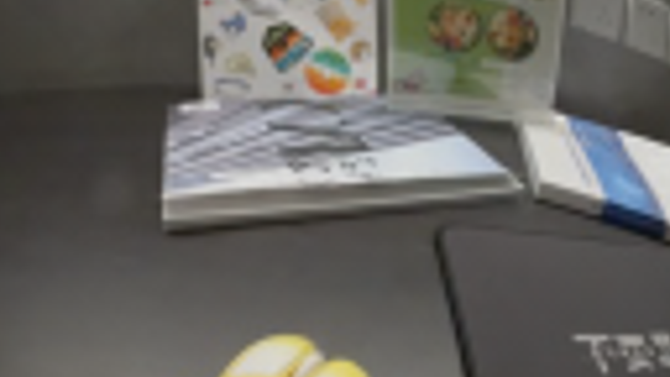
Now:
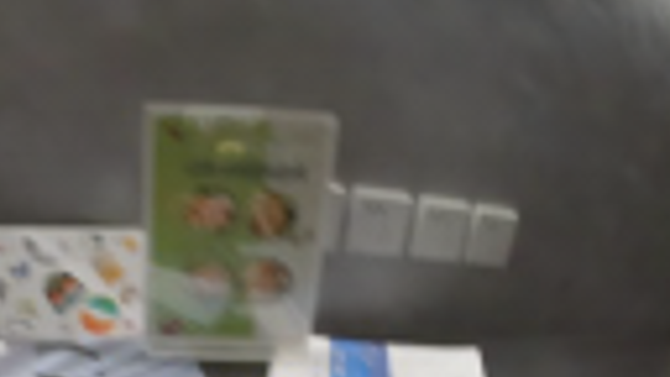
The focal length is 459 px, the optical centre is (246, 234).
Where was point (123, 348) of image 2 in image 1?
[358, 104]
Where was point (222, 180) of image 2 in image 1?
out of view
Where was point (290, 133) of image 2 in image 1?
out of view
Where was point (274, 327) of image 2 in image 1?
[520, 87]
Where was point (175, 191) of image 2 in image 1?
out of view
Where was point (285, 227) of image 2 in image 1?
out of view
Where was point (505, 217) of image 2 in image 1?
out of view
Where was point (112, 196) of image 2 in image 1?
out of view
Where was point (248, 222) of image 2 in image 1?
out of view
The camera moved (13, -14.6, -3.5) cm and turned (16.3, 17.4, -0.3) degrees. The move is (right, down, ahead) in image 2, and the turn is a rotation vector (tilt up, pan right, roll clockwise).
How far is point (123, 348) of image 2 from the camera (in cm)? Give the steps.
Match in image 1: (358, 104)
Lens distortion: too large to triangulate
Depth ≈ 56.8 cm
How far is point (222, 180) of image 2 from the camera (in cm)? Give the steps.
Match in image 1: out of view, so can't triangulate
Depth ≈ 51.8 cm
